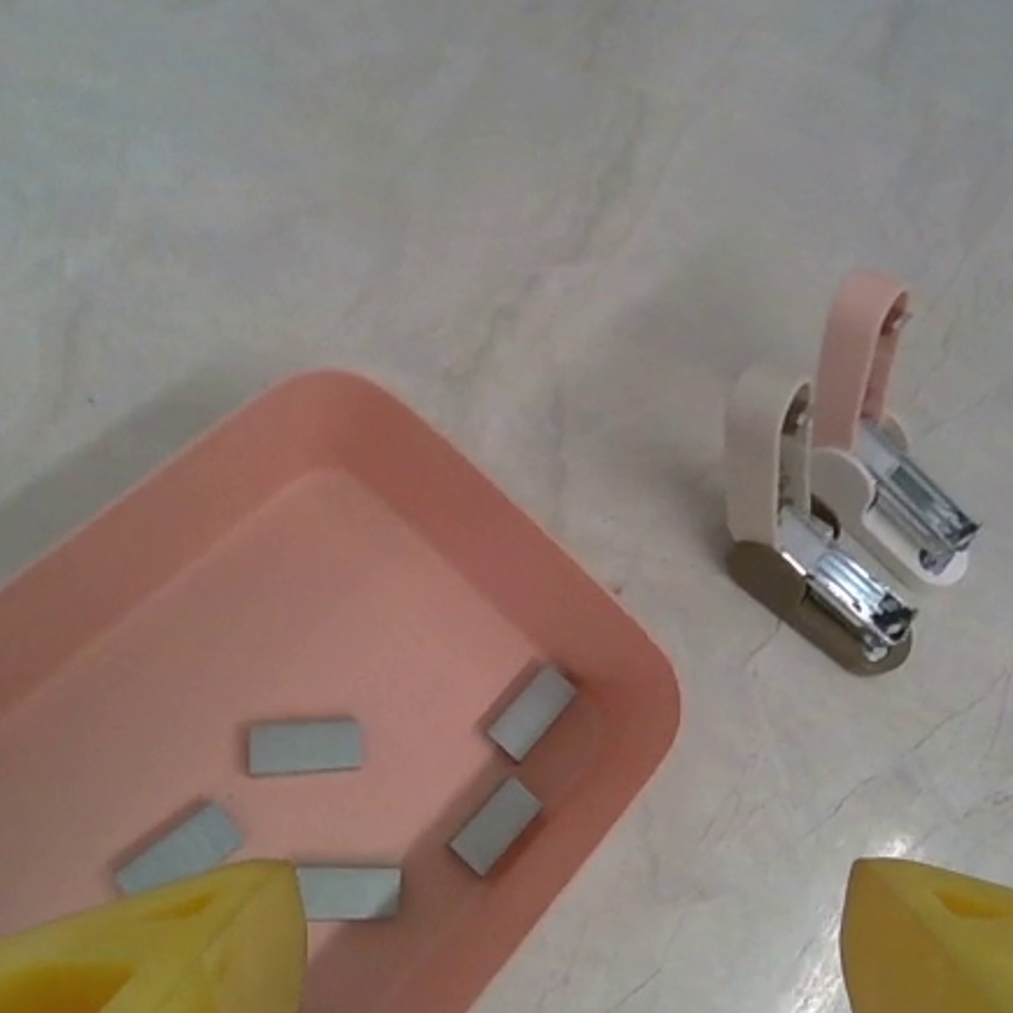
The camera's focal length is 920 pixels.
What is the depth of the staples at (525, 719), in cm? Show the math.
True span ≈ 2.6 cm
Endpoints: (502, 747), (562, 676)
Apparent span = √((562 - 502)² + (747 - 676)²) = 93 px
Distance from the camera = focal length · true span / apparent span = 920 · 2.6 / 93 = 25.7 cm
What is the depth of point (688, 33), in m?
0.366
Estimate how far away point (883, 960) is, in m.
0.082
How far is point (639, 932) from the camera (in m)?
0.244
